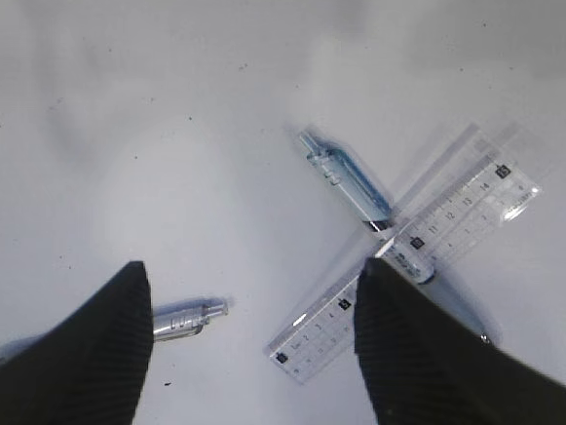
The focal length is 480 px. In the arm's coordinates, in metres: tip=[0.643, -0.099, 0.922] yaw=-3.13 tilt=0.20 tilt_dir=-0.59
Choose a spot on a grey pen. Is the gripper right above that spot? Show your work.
Grey pen: pixel (333, 162)
Spot straight below the gripper: (288, 147)
Error right in the picture ≈ 0.023 m
Error up in the picture ≈ -0.004 m
Picture right, in the arm's axes = (cos(yaw), sin(yaw)) = (cos(-3.13), sin(-3.13)) = (-1.000, -0.012)
Picture up, in the arm's axes = (-sin(yaw), cos(yaw)) = (0.012, -1.000)
Move = error right × picture right + error up × picture up = 0.023 × (-1.000, -0.012) + (-0.004) × (0.012, -1.000) = (-0.023, 0.004) m
Goal = tip + move = (0.643, -0.099) + (-0.023, 0.004) = (0.620, -0.095) m
Distance to move = √((-0.023)² + 0.004²) = 0.023 m
Lined up (within 0.02 m)? 0.023 ≥ 0.02, so no
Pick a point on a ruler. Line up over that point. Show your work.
Ruler: pixel (491, 191)
Spot straight below the gripper: (288, 147)
Error right in the picture ≈ 0.098 m
Error up in the picture ≈ -0.017 m
Picture right, in the arm's axes = (cos(yaw), sin(yaw)) = (cos(-3.13), sin(-3.13)) = (-1.000, -0.012)
Picture up, in the arm's axes = (-sin(yaw), cos(yaw)) = (0.012, -1.000)
Move = error right × picture right + error up × picture up = 0.098 × (-1.000, -0.012) + (-0.017) × (0.012, -1.000) = (-0.098, 0.016) m
Goal = tip + move = (0.643, -0.099) + (-0.098, 0.016) = (0.545, -0.083) m
Distance to move = √((-0.098)² + 0.016²) = 0.099 m
Lined up before moving (within 0.02 m)? 0.099 ≥ 0.02, so no
